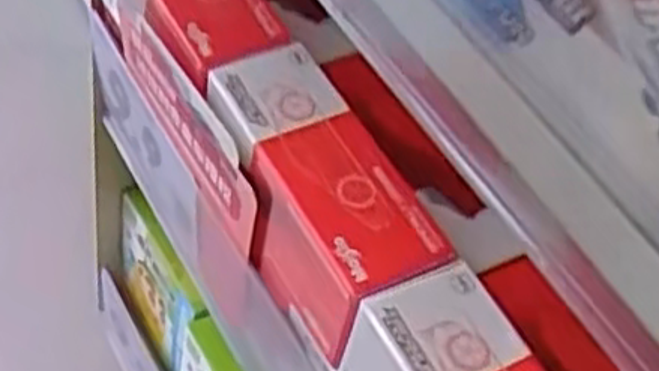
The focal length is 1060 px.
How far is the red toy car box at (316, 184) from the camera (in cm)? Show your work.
Opposite edges: (214, 68), (381, 290)
Physical size ≈ 8.1 cm
Size in the image = √((381 − 214)² + (290 − 68)²) = 278 px
Distance from the camera = focal length × physical size ÷ size in the image = 1060 × 8.1 ÷ 278 = 30.9 cm
